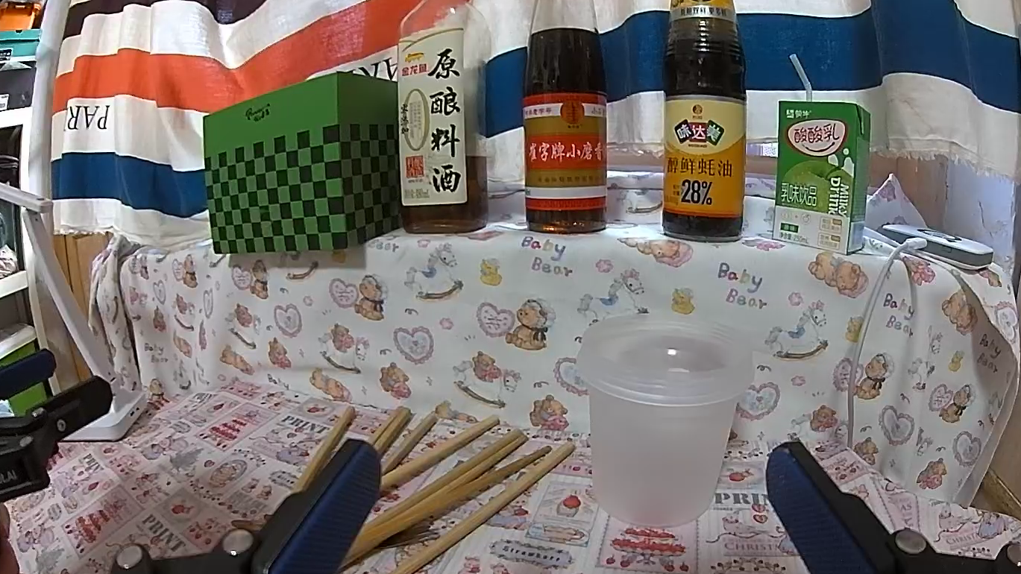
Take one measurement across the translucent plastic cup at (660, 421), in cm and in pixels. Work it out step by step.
Real span ≈ 7.5 cm
Endpoints: (589, 408), (729, 435)
Apparent span = √((729 − 589)² + (435 − 408)²) = 143 px
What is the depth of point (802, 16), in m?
0.271
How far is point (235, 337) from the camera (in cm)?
37.1
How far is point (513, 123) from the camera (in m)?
0.338
